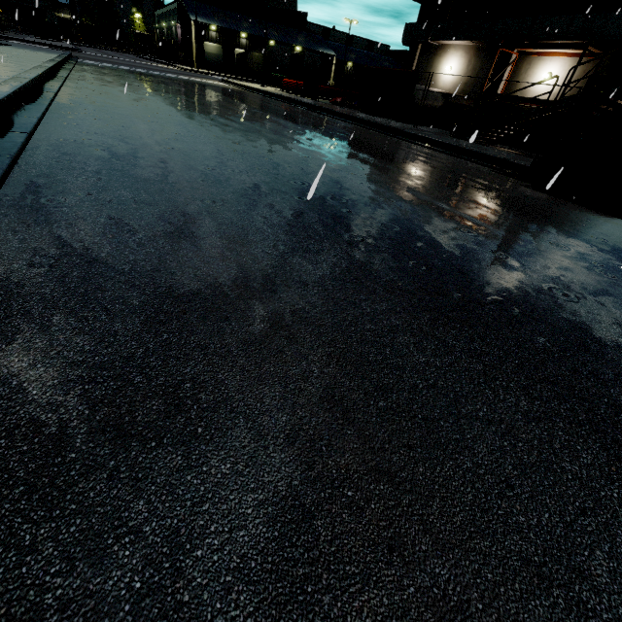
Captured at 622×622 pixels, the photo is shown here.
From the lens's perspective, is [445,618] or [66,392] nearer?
[445,618]

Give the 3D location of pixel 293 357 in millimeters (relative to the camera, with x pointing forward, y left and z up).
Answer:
(1699, 98, -252)

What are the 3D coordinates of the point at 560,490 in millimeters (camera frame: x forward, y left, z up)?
(1312, -1051, -756)

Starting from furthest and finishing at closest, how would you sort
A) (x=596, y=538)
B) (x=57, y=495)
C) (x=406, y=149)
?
(x=406, y=149)
(x=596, y=538)
(x=57, y=495)

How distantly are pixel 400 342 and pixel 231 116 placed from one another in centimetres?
1049

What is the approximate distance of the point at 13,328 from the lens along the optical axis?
1.56m

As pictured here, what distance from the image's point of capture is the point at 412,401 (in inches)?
62.0

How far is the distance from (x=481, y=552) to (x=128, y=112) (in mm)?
9705

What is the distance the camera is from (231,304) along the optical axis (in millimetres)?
1992

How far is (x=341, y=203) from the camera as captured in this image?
4105 mm

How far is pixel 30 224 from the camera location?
7.91 ft

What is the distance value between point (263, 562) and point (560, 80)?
24.4 meters

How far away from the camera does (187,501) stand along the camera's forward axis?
3.50ft

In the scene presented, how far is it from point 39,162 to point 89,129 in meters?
2.29

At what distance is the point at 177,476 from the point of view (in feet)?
3.69

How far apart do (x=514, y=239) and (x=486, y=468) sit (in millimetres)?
3626

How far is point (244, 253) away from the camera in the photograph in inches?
102

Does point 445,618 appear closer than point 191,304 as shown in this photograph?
Yes

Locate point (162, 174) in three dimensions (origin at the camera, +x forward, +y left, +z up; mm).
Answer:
(3938, 1876, 1729)

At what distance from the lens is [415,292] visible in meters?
2.49

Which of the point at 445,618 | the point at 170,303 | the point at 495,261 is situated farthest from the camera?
the point at 495,261

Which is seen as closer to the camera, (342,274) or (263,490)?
(263,490)

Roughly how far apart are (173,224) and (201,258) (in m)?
0.67
